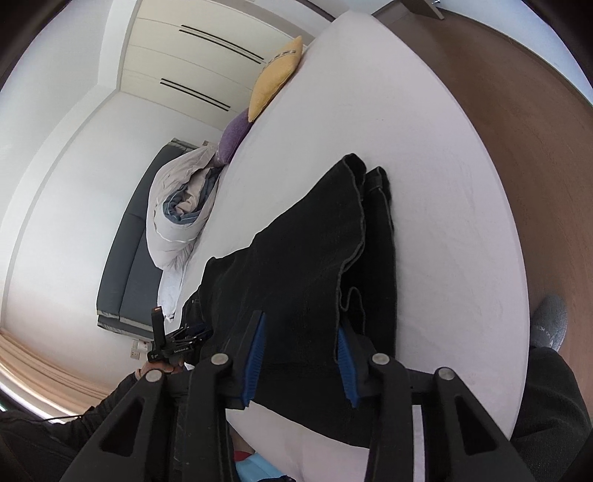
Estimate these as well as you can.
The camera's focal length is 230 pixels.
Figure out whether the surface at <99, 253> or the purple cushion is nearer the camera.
the purple cushion
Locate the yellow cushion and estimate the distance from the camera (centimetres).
<276, 83>, 84.2 centimeters
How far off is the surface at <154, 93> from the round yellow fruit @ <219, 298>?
round yellow fruit not visible
